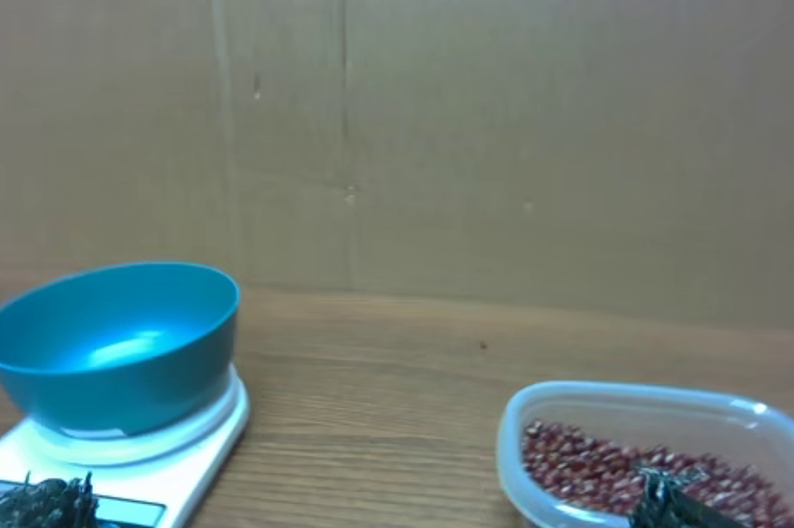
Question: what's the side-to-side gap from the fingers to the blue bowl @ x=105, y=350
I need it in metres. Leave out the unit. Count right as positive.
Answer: -0.21

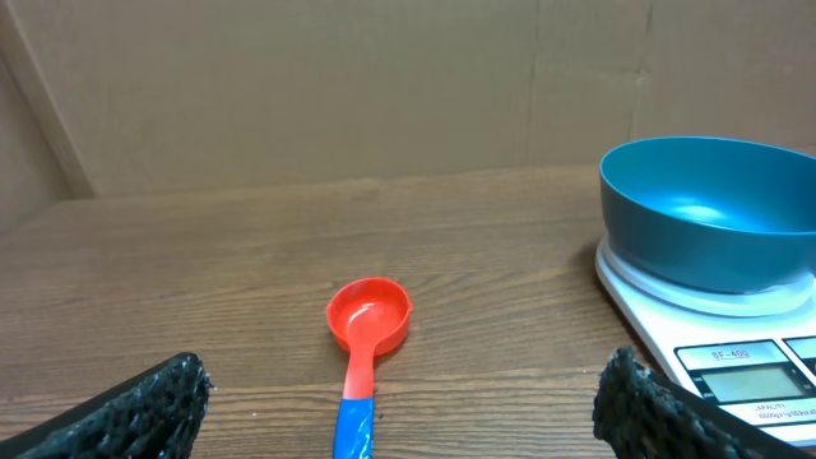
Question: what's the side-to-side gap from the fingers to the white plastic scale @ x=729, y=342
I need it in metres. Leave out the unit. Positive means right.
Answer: +0.21

